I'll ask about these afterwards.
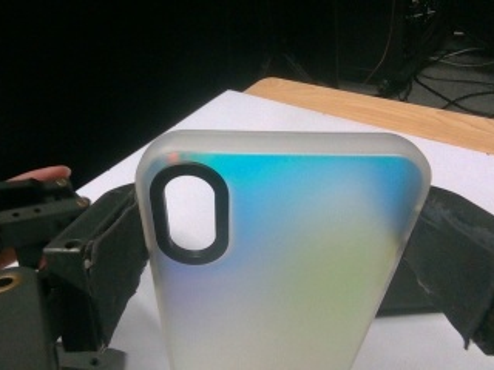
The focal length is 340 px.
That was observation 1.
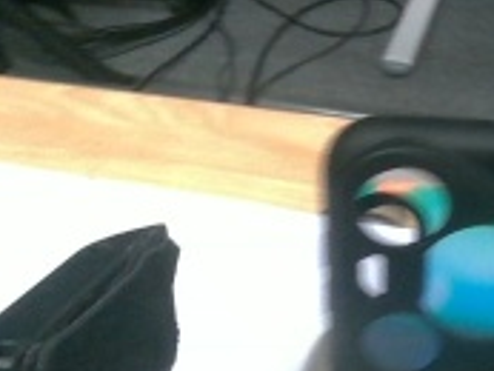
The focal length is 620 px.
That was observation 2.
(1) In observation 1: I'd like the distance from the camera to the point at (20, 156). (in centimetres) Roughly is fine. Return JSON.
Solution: {"result_cm": 82}
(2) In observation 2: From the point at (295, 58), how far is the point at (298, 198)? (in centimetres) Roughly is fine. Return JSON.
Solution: {"result_cm": 118}
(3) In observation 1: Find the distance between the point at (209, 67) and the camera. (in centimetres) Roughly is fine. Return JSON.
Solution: {"result_cm": 131}
